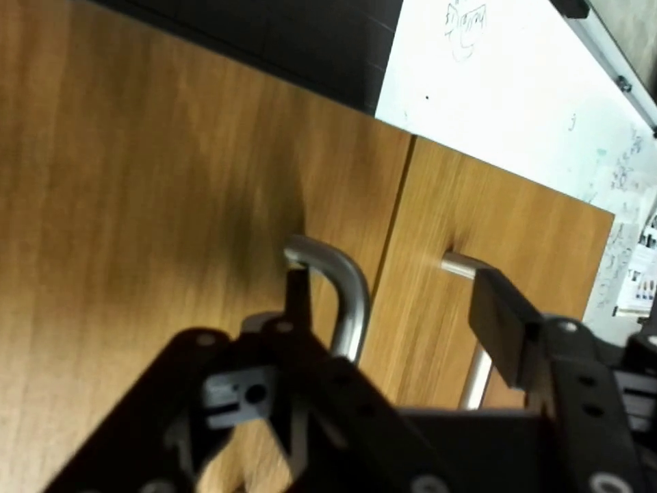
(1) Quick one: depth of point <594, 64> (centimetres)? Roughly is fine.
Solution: 181 cm
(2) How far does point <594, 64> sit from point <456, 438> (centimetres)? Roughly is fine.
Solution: 205 cm
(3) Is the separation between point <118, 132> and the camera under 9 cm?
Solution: no
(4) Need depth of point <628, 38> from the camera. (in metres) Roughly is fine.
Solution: 2.09 m
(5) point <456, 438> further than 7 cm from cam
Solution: yes
